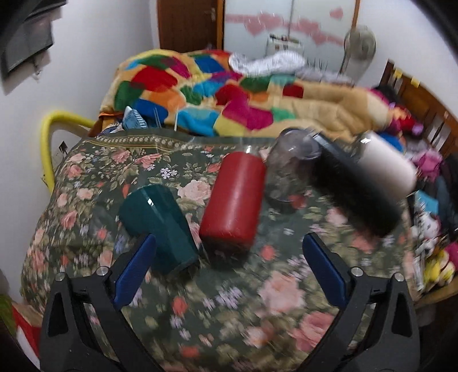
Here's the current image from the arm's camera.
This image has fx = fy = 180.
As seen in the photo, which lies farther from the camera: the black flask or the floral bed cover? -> Ranking the black flask and the floral bed cover by depth, the farther comes out as the black flask.
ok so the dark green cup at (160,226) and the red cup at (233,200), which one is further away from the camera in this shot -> Checking the dark green cup at (160,226) against the red cup at (233,200), the farther from the camera turns out to be the red cup.
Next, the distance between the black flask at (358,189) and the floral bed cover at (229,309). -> The black flask and the floral bed cover sit about 22.8 cm from each other.
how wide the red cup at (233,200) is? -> To fit around the red cup at (233,200), the fingers should spread 5.7 cm.
